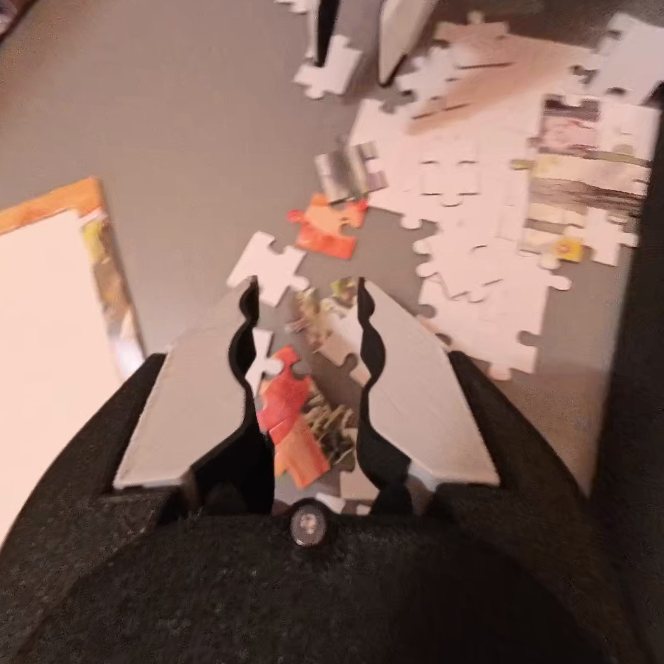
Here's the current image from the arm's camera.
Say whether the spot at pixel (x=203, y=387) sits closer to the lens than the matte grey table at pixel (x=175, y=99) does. yes
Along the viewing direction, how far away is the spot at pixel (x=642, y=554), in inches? 5.9 in
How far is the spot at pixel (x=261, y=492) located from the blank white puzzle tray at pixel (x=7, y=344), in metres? 0.161 m
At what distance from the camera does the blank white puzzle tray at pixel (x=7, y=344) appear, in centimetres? 17.1 cm
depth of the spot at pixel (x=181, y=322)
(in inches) 6.9 in
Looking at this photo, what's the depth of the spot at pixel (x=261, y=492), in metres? 0.163 m
